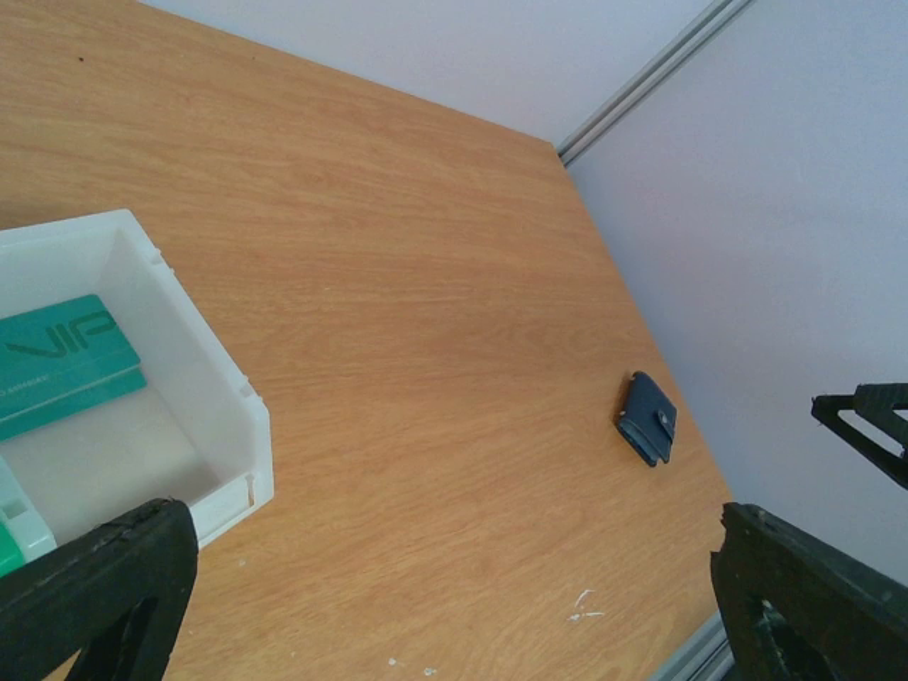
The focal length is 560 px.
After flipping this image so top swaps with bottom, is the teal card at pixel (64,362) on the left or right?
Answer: left
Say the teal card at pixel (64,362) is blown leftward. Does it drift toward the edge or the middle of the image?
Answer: the edge
